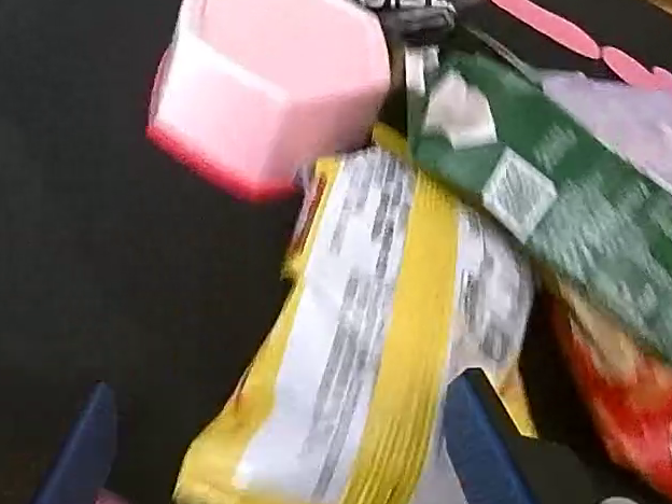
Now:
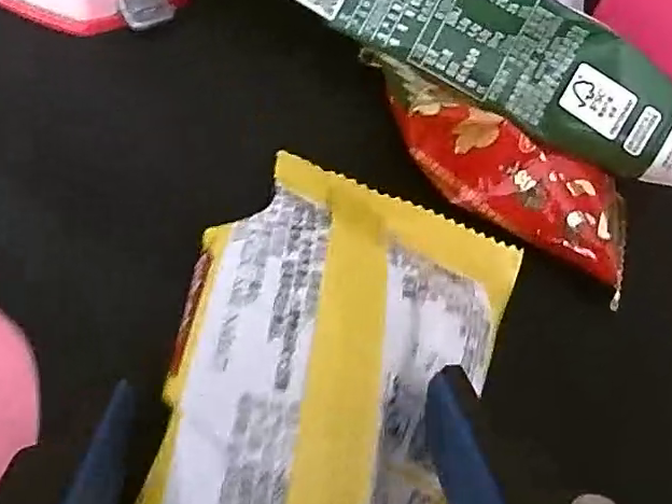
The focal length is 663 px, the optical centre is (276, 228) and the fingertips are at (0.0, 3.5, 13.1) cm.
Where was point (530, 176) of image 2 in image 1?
out of view
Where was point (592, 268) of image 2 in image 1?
out of view
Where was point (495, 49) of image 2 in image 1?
[670, 292]
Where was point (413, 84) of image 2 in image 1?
[587, 320]
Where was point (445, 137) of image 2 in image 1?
[616, 388]
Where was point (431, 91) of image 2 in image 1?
[604, 330]
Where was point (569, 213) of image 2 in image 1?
out of view
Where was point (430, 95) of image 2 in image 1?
[603, 335]
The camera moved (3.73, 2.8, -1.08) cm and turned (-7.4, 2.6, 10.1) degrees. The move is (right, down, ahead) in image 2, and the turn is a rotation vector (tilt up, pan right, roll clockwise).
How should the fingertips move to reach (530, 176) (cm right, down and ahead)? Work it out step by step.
Same point in image 1: out of view, so can't triangulate
Depth ≈ 15.2 cm
Right of the camera ≈ 6.2 cm
Down from the camera ≈ -1.3 cm
Offset = (right, down, depth) - fingertips = (6.2, -1.3, 15.2) - (0.0, 3.5, 13.1) = (6.2, -4.8, 2.1) cm
If I closed now, would that point be between the fingertips? no
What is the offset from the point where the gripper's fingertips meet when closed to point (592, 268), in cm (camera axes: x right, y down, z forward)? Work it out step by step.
Same point in image 1: out of view, so can't triangulate
Depth ≈ 15.4 cm
Right of the camera ≈ 8.0 cm
Down from the camera ≈ 1.0 cm
Offset = (right, down, depth) - fingertips = (8.0, 1.0, 15.4) - (0.0, 3.5, 13.1) = (8.0, -2.5, 2.3) cm
If I closed now, would that point be between the fingertips? no
